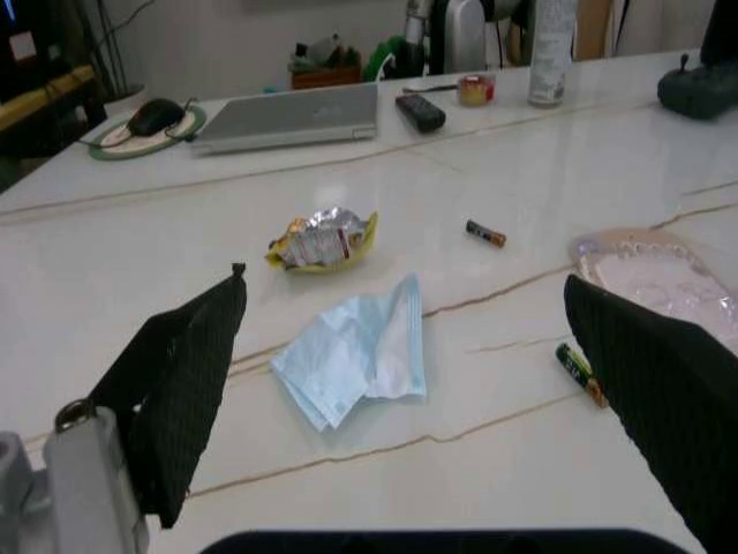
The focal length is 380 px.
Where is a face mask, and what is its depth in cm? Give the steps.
Pixel: (354, 361)
Edge pixels: (284, 388), (422, 333)
Size in the image = sqrt((422 - 284)^2 + (388 - 333)^2) = 149 px
Actual size ≈ 11.7 cm
Distance = focal length * actual size / size in the image = 380 * 11.7 / 149 = 29.8 cm
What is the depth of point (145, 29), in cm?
228.7
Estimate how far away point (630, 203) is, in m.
0.423
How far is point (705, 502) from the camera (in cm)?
7.4
